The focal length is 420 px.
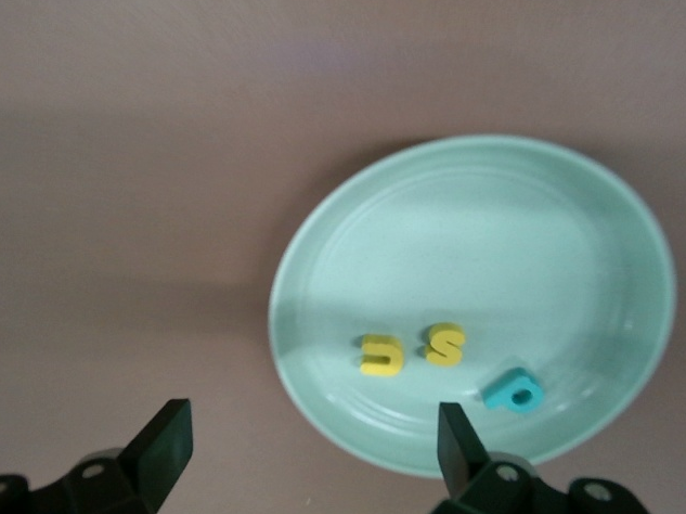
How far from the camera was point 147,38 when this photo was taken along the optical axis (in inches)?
7.49

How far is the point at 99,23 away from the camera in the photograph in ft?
0.621

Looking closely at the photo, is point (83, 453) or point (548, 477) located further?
point (83, 453)

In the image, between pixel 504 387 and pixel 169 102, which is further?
pixel 504 387

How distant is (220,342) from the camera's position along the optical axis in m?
0.253

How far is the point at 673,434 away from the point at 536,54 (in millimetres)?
246

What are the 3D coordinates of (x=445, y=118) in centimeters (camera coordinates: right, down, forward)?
(4.8, -6.4, 19.5)

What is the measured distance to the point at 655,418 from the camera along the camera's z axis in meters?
0.254

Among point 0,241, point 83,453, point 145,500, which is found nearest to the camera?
point 145,500

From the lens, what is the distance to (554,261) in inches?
8.37

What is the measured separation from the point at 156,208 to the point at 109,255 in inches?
1.67

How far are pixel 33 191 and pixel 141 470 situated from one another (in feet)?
0.593

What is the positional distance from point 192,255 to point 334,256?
8.1 cm

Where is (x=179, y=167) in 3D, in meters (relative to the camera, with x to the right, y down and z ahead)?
(-0.083, -0.045, 0.213)

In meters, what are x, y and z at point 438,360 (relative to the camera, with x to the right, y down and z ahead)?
(0.053, 0.058, 0.234)

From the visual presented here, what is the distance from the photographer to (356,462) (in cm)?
28.5

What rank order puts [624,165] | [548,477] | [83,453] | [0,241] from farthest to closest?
[83,453] → [548,477] → [0,241] → [624,165]

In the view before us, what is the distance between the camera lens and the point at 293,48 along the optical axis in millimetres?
188

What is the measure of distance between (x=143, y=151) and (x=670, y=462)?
1.206 ft

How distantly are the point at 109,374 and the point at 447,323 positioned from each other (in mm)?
214

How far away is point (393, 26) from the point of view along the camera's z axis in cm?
18.2

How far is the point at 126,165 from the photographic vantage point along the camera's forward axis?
0.703 feet

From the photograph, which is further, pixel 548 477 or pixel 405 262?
pixel 548 477
